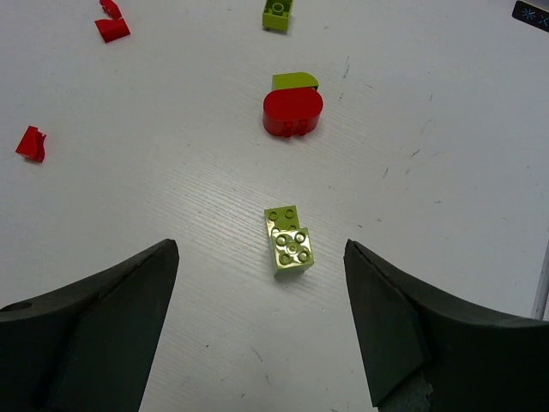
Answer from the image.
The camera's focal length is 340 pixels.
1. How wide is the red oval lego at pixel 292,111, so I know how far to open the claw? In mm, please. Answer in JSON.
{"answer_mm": 59}
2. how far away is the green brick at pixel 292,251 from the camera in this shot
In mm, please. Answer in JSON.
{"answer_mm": 280}
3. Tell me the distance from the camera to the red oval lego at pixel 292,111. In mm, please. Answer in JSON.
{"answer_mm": 348}
